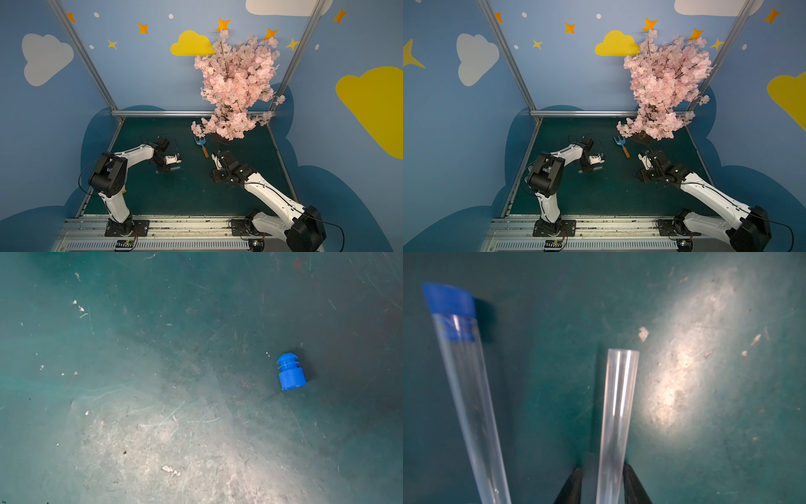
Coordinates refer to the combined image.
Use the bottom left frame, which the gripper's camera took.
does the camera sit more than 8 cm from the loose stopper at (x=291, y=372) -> Yes
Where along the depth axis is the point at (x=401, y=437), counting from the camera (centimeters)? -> 18.8 cm
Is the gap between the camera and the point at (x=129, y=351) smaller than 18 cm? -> No
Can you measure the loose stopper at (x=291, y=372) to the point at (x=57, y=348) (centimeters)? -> 19.0 cm
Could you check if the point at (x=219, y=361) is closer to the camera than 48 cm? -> Yes
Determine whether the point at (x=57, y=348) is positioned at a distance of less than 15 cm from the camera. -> No
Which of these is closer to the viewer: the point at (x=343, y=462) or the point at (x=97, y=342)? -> The point at (x=343, y=462)
